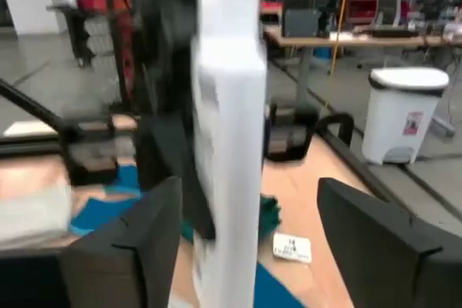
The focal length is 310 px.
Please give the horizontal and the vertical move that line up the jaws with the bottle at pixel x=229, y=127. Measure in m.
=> left: 0.009 m / up: 0.015 m
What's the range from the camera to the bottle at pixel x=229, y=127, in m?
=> approximately 0.126 m
